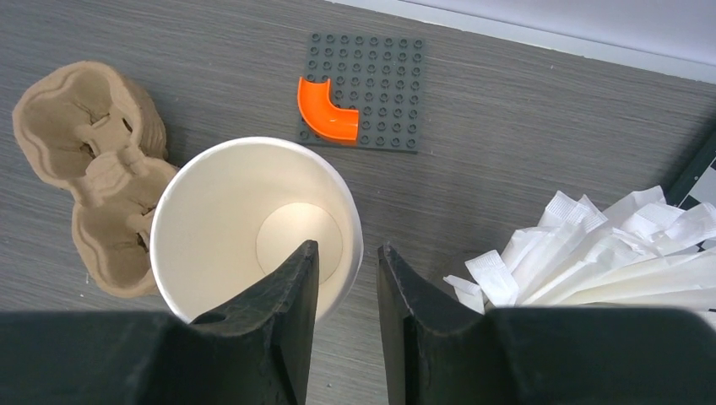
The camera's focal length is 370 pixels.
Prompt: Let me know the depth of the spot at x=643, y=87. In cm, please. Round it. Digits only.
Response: 39

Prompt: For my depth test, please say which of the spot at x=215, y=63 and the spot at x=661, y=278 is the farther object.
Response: spot at x=215, y=63

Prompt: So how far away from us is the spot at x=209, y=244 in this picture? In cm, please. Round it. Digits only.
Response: 18

